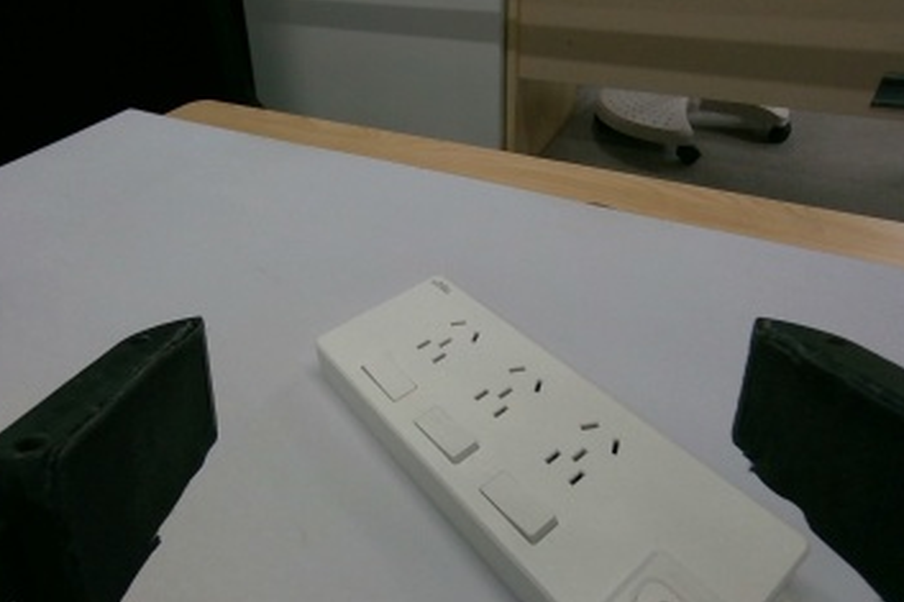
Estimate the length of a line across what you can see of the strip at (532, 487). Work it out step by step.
Actual size ≈ 8.9 cm
Edges: (483, 557), (601, 393)
Size in the image = √((601 − 483)² + (557 − 393)²) = 202 px
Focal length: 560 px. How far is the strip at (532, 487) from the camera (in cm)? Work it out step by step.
Depth = focal length × actual size ÷ size in the image = 560 × 8.9 ÷ 202 = 24.7 cm
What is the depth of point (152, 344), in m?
0.080
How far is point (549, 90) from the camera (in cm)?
174.9
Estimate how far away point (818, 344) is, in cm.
8.2
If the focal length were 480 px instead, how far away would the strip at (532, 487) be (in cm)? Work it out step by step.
Depth = focal length × actual size ÷ size in the image = 480 × 8.9 ÷ 202 = 21.1 cm
